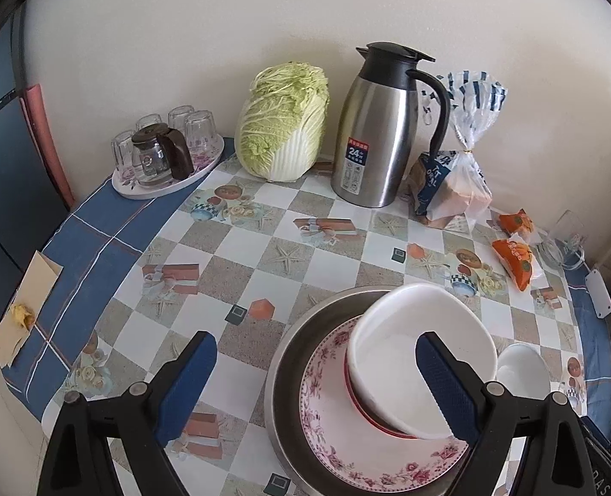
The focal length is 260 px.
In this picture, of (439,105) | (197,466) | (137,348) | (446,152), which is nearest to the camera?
(197,466)

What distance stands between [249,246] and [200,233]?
0.084 metres

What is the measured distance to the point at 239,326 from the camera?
29.0 cm

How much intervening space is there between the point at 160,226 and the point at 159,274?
0.322ft

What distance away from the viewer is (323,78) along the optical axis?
0.343m

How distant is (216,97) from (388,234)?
484 millimetres

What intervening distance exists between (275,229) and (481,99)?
368 mm

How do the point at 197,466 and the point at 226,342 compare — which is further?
the point at 226,342

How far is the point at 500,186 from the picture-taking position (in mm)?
448

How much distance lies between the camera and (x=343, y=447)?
0.178 metres

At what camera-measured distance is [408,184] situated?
0.470 metres

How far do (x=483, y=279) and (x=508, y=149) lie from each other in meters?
0.286

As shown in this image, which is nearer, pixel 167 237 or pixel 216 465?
pixel 216 465

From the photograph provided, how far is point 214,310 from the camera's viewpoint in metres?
0.301

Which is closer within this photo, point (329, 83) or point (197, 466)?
point (197, 466)

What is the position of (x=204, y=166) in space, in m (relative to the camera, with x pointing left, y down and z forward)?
(0.202, -0.165, 0.480)

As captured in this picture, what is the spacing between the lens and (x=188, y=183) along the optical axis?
455 mm

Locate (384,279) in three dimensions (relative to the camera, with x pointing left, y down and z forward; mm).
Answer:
(-107, 43, 343)

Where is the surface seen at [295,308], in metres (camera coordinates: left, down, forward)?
(0.013, 0.073, 0.311)

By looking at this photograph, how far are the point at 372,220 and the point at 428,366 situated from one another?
34.1 centimetres

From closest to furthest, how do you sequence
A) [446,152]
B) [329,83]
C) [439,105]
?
1. [439,105]
2. [446,152]
3. [329,83]

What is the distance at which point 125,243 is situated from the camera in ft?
1.178

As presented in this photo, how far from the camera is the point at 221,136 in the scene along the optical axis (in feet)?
1.795
